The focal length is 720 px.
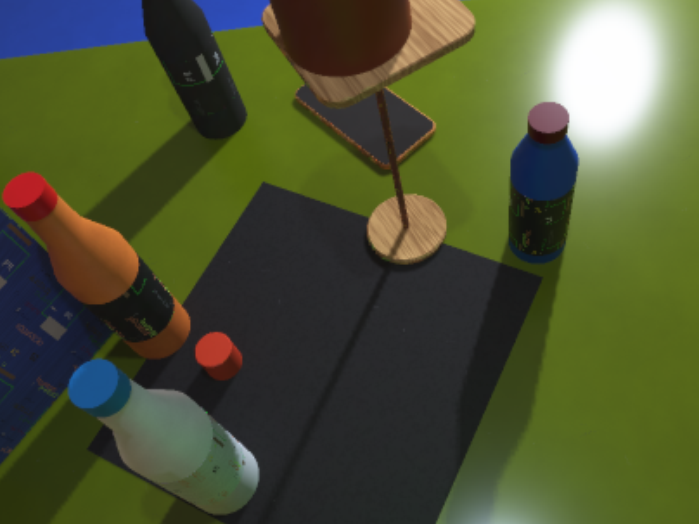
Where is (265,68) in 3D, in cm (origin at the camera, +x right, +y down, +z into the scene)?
(-9.8, -22.8, 85.4)

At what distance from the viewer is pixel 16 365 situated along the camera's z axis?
2.038 feet

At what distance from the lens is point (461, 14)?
0.47m

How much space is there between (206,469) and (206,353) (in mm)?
145

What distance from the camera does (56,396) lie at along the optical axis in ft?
2.23

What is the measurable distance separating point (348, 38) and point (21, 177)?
0.25 m

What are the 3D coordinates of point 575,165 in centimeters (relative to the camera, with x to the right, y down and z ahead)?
(17.8, -7.6, 56.1)

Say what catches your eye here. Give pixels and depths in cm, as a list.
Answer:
- bottle [168, 438]: 46.8 cm

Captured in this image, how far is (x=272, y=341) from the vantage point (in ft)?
2.20

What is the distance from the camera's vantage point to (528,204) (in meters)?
0.59

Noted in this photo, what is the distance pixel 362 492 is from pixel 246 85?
0.49 meters

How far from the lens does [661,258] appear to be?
64.3cm

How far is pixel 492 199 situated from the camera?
70.7cm

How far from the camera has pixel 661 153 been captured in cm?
69.9
